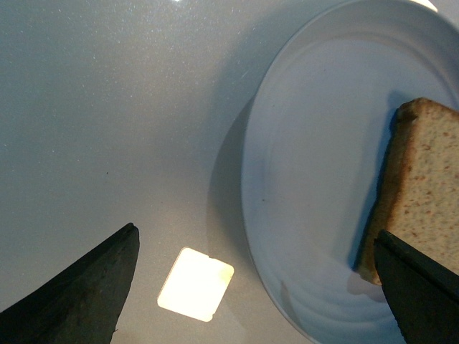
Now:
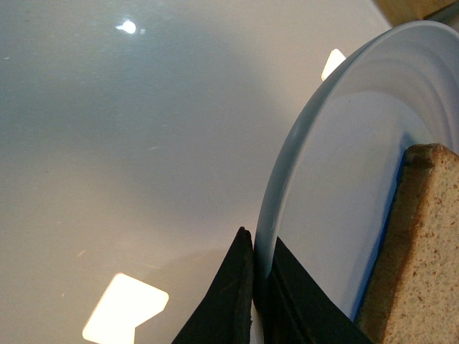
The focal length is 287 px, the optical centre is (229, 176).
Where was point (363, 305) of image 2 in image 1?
moved
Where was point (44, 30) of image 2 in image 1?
out of view
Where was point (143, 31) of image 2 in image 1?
out of view
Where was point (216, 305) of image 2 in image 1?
on the gripper
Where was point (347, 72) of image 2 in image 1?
moved
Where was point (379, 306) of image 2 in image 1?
moved
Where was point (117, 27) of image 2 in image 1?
out of view
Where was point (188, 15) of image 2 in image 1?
out of view
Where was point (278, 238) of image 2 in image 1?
on the gripper
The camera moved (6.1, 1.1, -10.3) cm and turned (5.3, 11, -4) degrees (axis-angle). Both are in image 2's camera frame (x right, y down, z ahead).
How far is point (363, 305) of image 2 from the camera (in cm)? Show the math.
Match in image 1: it moved, so can't triangulate
Depth ≈ 14.1 cm
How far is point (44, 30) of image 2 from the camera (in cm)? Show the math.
Match in image 1: out of view, so can't triangulate
Depth ≈ 23.1 cm
